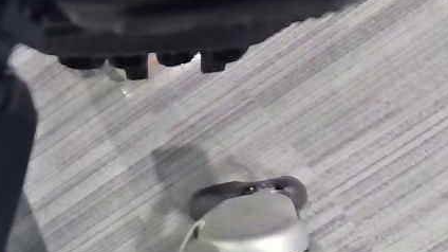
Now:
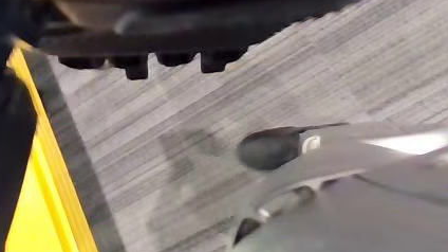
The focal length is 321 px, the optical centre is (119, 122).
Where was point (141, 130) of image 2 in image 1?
[89, 189]
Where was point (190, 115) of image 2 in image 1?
[139, 172]
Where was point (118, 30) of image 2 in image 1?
on the gripper
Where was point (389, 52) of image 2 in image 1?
[322, 105]
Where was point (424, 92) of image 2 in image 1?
[359, 144]
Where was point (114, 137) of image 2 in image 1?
[62, 197]
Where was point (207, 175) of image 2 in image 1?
[158, 235]
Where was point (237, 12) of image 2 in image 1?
on the gripper
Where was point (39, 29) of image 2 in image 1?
on the gripper
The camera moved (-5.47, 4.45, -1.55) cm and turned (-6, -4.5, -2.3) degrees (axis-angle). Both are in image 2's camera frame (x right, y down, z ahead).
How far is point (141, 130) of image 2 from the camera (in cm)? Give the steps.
Match in image 1: (89, 189)
Lens distortion: small
With the camera's turn undone = (89, 189) rotated by (6, 4.5, 2.3) degrees = (113, 154)
Parallax in x = 113 - 141 = -28 px
Pixels from centre = 113 - 119 = -6 px
Depth = (focal length * move right - pixels from centre * move ahead) / parallax = (321 * (-5.47) - (-6) * (-1.55)) / (-28) = (-1755.87 - 9.3) / (-28) = -1765.17 / (-28) = 63.0 cm
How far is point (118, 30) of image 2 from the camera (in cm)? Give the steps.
Match in image 1: it moves with the camera, so can't triangulate
Estimated depth: about 6.1 cm
